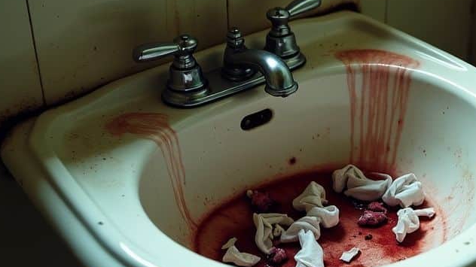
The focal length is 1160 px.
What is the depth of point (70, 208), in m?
1.147
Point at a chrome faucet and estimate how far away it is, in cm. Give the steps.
Position in the image: (234, 62)
Edges: (166, 82), (319, 3)
Span in the image = sqrt((319 - 166)**2 + (82 - 3)**2) = 172 px
Actual span ~ 19.7 cm
Depth = focal length * actual span / span in the image = 1160 * 19.7 / 172 = 132.9 cm
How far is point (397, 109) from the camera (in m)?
1.413
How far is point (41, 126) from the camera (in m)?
1.246
